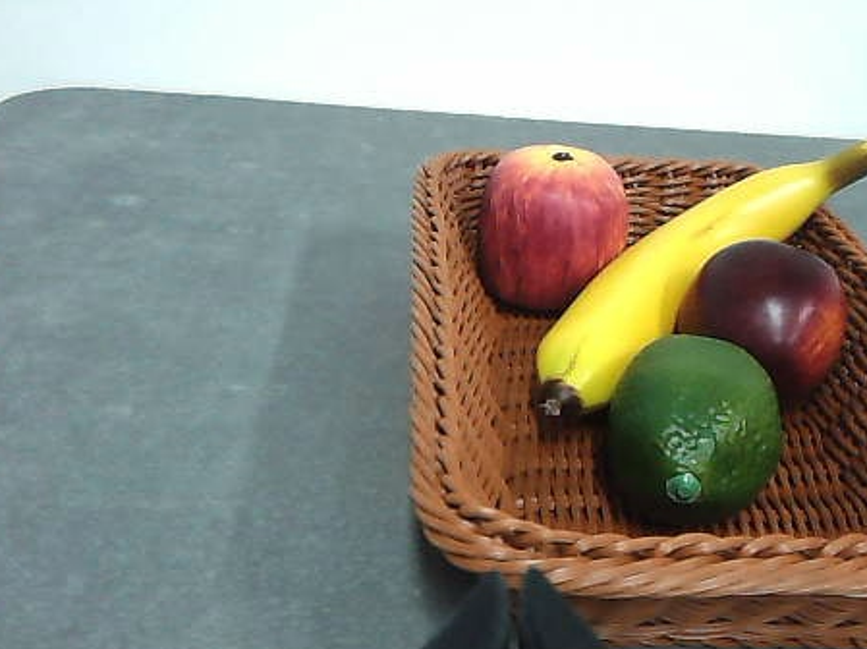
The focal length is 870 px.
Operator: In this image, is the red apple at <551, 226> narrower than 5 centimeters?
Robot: No.
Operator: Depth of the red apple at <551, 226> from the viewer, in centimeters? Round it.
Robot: The camera is 37 centimeters from the red apple at <551, 226>.
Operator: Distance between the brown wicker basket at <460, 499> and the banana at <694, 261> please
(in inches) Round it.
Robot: Around 8 inches, point to point.
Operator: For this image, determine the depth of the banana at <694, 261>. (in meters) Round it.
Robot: The depth is 0.37 meters.
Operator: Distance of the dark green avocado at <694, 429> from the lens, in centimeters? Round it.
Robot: The dark green avocado at <694, 429> sits about 27 centimeters away.
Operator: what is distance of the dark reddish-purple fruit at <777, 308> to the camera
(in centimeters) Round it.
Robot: Roughly 33 centimeters.
